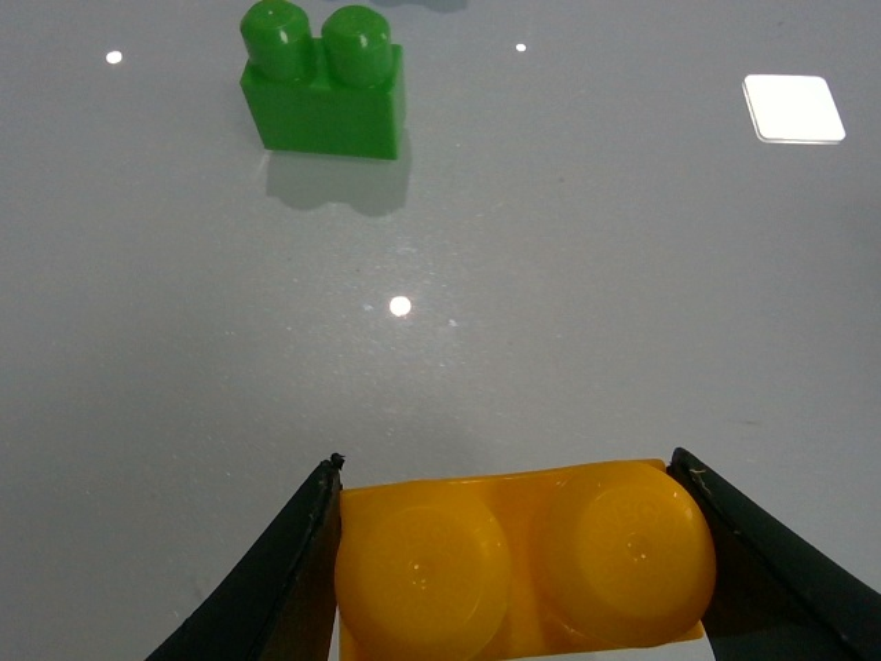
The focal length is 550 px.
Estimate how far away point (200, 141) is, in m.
0.26
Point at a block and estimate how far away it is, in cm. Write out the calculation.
Position in the image: (576, 558)
Edge pixels: (335, 580), (712, 547)
Span in pixels = √((712 − 335)² + (580 − 547)²) = 378 px
True span ≈ 5.4 cm
Distance = focal length × true span / span in pixels = 550 × 5.4 / 378 = 7.9 cm
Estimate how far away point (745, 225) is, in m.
0.25
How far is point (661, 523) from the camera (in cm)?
7.8
